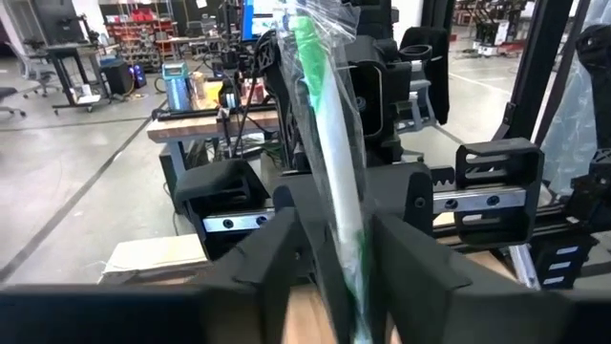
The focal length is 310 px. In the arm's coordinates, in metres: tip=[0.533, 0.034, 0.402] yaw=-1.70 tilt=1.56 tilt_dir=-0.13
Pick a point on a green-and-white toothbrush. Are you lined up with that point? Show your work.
Green-and-white toothbrush: pixel (329, 153)
Spot straight below the gripper: (337, 257)
Offset right in the picture ≈ 0.000 m
Offset up in the picture ≈ -0.005 m, ignoring height (the point only appears above the landing spot because of the viewpoint)
Picture right, in the arm's axes = (cos(yaw), sin(yaw)) = (cos(-1.70), sin(-1.70)) = (-0.129, -0.992)
Picture up, in the arm's axes = (-sin(yaw), cos(yaw)) = (0.992, -0.129)
Move = offset right * picture right + offset up * picture up = 0.000 * (-0.129, -0.992) + (-0.005) * (0.992, -0.129) = (-0.005, 0.001) m
Target = tip + move = (0.533, 0.034) + (-0.005, 0.001) = (0.528, 0.035) m
Length of the move = sqrt((-0.005)^2 + 0.001^2) = 0.005 m
Lined up (within 0.02 m)? 0.005 < 0.02, so yes
